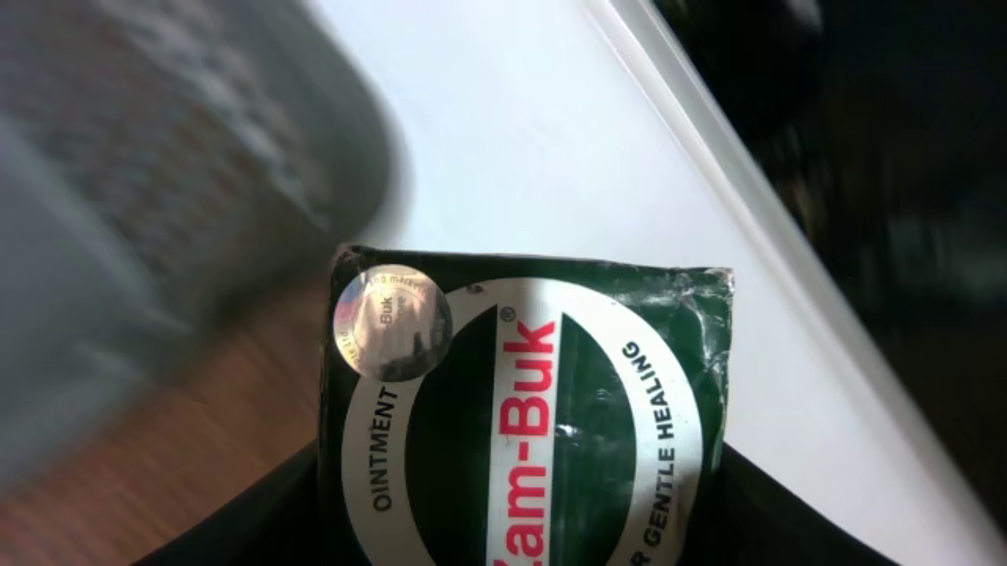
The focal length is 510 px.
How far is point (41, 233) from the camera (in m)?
0.340
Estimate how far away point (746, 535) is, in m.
0.064
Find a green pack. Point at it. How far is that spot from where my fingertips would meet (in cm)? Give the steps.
Where the fingertips would meet: at (501, 464), depth ≈ 9.5 cm
Green pack: at (523, 431), depth ≈ 7.8 cm
Ahead = object depth - fingertip depth = 7.8 - 9.5 = -1.7 cm
Right of the fingertips ≈ 0.3 cm
Down from the fingertips ≈ -1.1 cm
Total distance = sqrt(ahead^2 + right^2 + down^2) = sqrt((-1.7)^2 + 0.3^2 + (-1.1)^2) = 2.0 cm
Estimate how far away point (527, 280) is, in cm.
7.8
